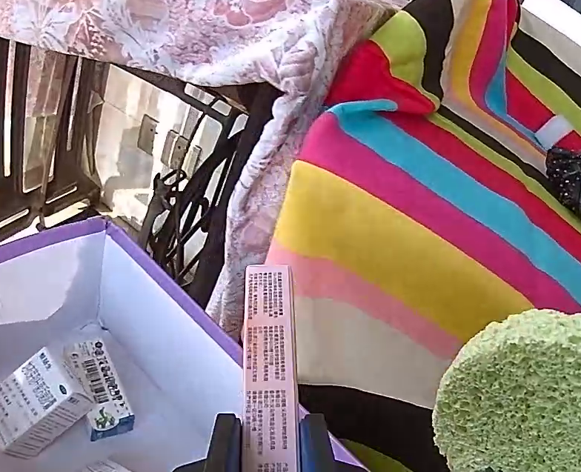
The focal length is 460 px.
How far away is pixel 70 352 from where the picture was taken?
29.6 centimetres

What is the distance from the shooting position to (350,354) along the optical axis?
0.249 metres

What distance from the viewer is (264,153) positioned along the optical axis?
28.4 cm

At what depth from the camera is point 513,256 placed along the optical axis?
8.33 inches

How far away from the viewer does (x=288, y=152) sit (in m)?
0.294

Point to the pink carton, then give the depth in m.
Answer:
(272, 391), 0.119 m

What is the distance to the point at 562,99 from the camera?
575 mm

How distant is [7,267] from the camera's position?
252 millimetres

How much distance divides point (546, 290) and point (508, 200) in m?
0.087

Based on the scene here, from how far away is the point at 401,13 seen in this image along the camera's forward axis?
0.318 meters

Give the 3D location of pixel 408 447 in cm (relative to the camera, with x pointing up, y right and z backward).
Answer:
(-13.3, 7.8, -26.4)

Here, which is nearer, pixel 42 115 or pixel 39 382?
pixel 39 382

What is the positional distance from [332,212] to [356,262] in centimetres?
2.8

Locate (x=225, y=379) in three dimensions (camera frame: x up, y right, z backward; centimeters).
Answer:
(-8.6, -3.9, -26.6)

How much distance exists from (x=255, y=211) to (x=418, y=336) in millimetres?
155

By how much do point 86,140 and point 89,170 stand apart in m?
0.091

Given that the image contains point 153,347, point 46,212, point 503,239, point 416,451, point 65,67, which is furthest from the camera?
point 46,212

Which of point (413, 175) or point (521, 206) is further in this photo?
point (521, 206)
